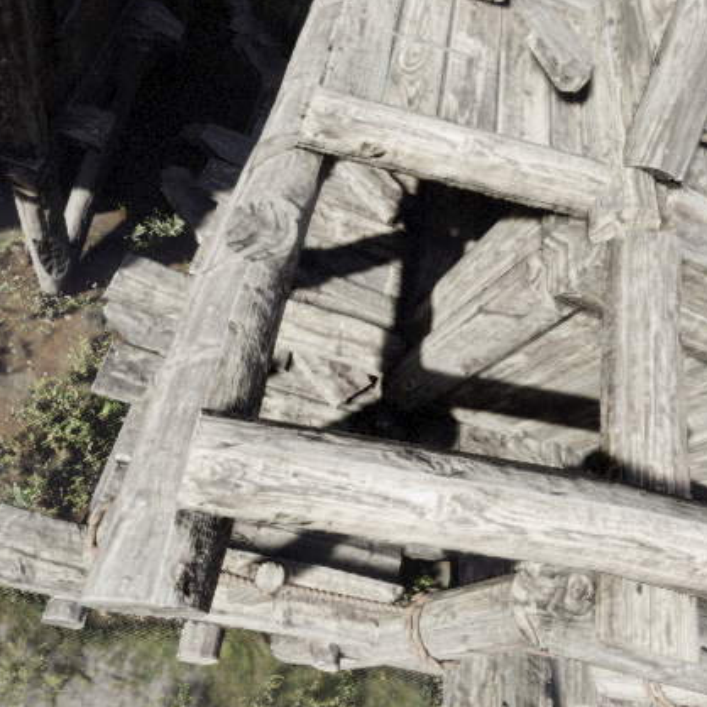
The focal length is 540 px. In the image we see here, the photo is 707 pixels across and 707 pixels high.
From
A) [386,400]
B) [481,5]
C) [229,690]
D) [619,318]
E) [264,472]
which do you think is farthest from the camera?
[229,690]

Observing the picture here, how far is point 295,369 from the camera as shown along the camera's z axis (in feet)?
18.3

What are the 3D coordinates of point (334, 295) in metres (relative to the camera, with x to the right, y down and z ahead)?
(-0.20, -0.67, 5.97)

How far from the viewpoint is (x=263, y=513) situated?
236 centimetres

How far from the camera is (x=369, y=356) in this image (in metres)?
5.70

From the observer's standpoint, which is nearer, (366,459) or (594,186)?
(366,459)

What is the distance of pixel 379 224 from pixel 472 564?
3.92 meters

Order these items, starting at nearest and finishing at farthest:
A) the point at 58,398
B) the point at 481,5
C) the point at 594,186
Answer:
the point at 594,186, the point at 481,5, the point at 58,398

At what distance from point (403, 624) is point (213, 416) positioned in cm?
280

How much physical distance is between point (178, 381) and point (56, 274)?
5.20 meters

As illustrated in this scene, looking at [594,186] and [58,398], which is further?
[58,398]

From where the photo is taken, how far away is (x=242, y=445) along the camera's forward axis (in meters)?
2.29

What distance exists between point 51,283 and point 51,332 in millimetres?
642

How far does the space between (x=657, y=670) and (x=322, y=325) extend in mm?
3859

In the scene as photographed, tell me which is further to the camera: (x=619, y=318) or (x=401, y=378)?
(x=401, y=378)

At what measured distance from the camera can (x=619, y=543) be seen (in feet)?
7.67

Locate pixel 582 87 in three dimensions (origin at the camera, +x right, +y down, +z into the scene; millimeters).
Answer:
(1856, -2159, 4103)

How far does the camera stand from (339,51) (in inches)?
146

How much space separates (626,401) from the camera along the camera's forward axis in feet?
9.90

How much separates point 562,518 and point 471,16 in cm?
402

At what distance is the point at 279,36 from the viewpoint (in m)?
7.33

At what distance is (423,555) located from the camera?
512cm

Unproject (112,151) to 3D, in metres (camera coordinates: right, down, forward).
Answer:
(-3.26, -2.77, 7.29)
